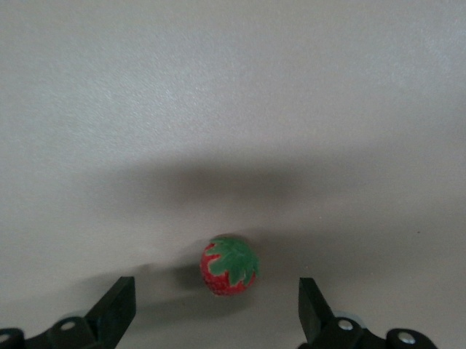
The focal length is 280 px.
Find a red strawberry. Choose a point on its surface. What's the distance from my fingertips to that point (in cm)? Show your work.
Where the fingertips would meet: at (217, 284), depth ≈ 16.4 cm
Red strawberry: at (228, 262), depth ≈ 14.5 cm
Forward = object depth - fingertip depth = 14.5 - 16.4 = -1.9 cm
Right of the fingertips ≈ 0.7 cm
Down from the fingertips ≈ -1.9 cm
Distance = sqrt(forward^2 + right^2 + down^2) = sqrt((-1.9)^2 + 0.7^2 + (-1.9)^2) = 2.8 cm
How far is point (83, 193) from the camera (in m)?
0.149
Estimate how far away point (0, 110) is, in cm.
14.0
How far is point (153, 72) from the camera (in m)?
0.146
